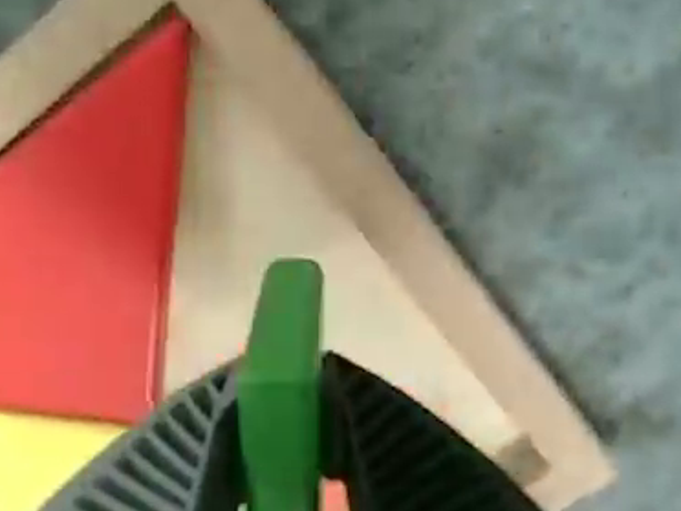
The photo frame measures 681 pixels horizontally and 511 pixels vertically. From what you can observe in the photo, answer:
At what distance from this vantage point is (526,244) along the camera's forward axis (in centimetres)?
13.3

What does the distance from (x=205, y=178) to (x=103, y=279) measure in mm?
24

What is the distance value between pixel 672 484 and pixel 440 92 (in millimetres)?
84

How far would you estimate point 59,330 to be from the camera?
137 mm

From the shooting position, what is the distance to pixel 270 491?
0.108m

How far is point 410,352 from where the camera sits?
139 millimetres

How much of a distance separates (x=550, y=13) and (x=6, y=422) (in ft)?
0.367

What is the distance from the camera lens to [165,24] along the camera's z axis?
0.120 m

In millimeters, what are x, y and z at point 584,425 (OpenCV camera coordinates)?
(43, 30, 143)

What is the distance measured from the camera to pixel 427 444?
0.337ft

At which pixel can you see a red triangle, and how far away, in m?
[28,286], 0.134 m

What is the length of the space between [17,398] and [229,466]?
5.5cm

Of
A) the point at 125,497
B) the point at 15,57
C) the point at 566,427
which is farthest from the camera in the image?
the point at 566,427

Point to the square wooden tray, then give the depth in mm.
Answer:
[374,174], 126 mm

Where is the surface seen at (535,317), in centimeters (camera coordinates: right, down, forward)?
(3.3, 1.1, 13.9)

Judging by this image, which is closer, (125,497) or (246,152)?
(125,497)

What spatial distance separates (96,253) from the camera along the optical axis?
0.132m

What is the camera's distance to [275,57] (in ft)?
0.390

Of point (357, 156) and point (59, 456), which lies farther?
point (59, 456)
